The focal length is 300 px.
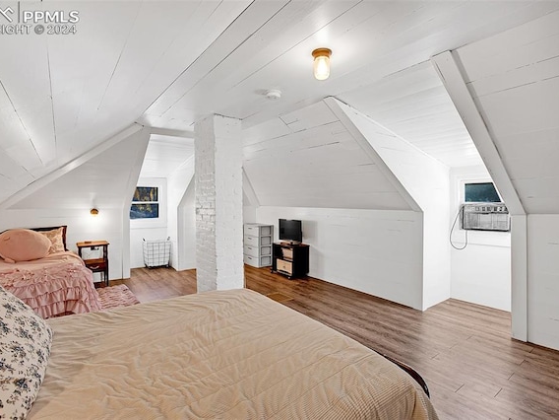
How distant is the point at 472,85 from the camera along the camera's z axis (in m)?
2.09

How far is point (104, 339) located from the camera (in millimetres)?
1436

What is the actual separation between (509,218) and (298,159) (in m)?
2.70

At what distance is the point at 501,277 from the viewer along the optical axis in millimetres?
3886

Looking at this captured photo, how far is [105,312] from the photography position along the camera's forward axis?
176cm

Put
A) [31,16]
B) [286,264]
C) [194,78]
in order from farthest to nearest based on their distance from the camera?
[286,264], [194,78], [31,16]

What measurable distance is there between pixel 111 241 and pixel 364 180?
13.9 ft

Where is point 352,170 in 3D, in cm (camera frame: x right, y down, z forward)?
(90, -49, 378)

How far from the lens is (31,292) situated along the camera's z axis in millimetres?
2638

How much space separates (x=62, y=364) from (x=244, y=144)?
3804mm

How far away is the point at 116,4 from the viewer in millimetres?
799

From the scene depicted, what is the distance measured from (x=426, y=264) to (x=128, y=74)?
12.4 feet

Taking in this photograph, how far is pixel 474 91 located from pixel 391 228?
229cm

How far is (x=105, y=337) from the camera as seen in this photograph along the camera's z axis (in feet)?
4.78

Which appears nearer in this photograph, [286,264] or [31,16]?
[31,16]

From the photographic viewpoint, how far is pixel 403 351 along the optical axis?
9.12ft

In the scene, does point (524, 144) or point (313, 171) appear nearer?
point (524, 144)

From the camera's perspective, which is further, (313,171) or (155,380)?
(313,171)

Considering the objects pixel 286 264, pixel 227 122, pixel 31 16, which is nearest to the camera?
pixel 31 16

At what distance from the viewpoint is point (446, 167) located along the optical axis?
4.22 meters

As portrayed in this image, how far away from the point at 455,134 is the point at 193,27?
2.93 meters

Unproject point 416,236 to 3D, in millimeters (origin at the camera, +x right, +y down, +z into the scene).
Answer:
(1722, 327, 3884)

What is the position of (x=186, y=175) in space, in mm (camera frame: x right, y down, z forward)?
(-1662, -624, 5378)
